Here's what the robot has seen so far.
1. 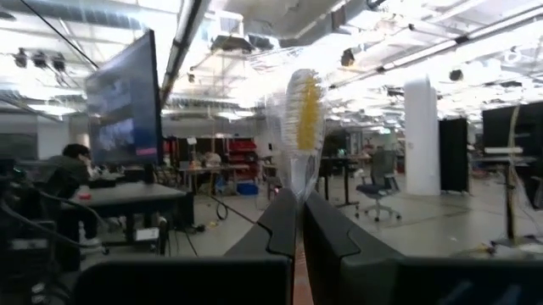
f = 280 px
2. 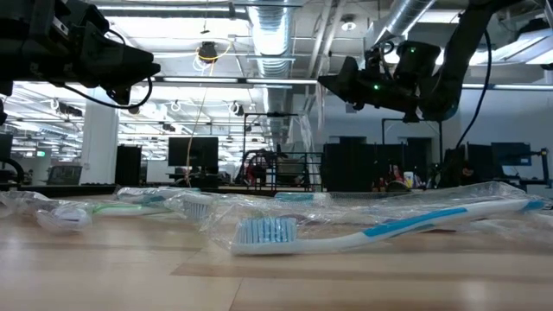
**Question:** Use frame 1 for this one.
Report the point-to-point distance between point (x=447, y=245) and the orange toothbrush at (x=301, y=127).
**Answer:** ~3.71m

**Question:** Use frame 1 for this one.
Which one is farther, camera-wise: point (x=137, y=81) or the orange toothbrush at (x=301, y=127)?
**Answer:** Point (x=137, y=81)

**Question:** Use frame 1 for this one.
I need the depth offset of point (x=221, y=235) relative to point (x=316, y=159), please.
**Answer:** ~3.60m

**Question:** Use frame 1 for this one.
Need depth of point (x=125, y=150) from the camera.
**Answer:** ~1.02m

